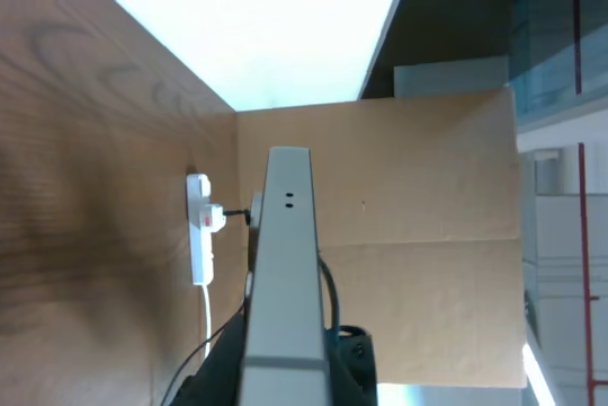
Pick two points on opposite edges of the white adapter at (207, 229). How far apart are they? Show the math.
True size: about 20.5 cm
Opposite edges: (204, 175), (211, 281)
Size in the image = sqrt((211 - 204)^2 + (281 - 175)^2) = 106 px
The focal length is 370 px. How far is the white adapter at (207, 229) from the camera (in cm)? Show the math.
Depth = focal length * true size / size in the image = 370 * 20.5 / 106 = 71.6 cm
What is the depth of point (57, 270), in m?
0.34
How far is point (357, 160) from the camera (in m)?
1.03
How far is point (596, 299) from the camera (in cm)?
284.7
